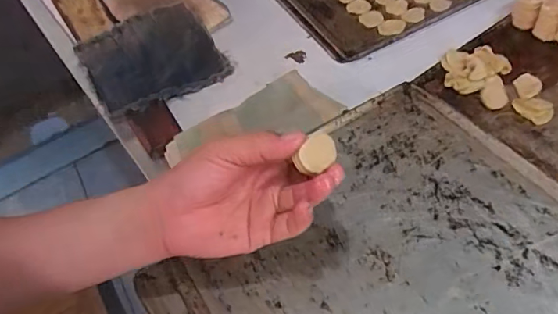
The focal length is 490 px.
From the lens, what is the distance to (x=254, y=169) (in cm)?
39.3

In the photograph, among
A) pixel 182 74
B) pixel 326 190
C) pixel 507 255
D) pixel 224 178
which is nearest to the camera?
pixel 326 190

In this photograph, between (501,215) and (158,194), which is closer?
(158,194)

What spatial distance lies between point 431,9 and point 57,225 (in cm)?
54.7

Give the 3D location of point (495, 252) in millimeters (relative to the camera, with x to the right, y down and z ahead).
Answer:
(185, 82, 411)

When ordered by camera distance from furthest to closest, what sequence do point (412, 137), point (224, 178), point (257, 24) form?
1. point (257, 24)
2. point (412, 137)
3. point (224, 178)

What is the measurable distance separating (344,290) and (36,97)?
1351 mm

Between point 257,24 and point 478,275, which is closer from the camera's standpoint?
point 478,275

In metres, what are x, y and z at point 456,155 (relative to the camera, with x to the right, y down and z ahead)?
(0.177, -0.002, 0.482)

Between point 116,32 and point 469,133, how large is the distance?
1.720 feet

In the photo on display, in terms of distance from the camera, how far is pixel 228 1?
2.612 ft

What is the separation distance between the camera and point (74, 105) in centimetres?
151.9

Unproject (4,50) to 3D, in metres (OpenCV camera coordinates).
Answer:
(-0.747, -0.292, 1.407)

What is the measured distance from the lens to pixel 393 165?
49.4 centimetres

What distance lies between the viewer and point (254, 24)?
746 mm

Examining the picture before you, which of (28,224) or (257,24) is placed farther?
(257,24)

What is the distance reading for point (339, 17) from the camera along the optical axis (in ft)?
2.344

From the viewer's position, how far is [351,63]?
2.126 feet

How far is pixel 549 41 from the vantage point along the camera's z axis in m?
0.607

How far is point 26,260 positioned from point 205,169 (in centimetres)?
16.0

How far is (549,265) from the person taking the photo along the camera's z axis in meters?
0.393

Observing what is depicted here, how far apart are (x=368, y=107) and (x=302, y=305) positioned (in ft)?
0.786

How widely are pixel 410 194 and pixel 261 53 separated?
0.325 m
